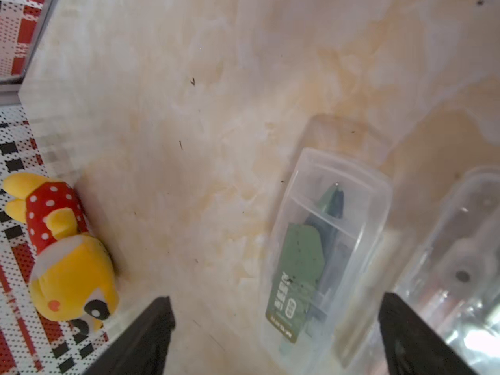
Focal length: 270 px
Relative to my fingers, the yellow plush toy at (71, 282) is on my left.
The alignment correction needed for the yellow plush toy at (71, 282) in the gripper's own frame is 22.9 cm to the left and 16.2 cm down.
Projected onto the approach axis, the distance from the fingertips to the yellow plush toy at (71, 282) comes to 15.4 cm.
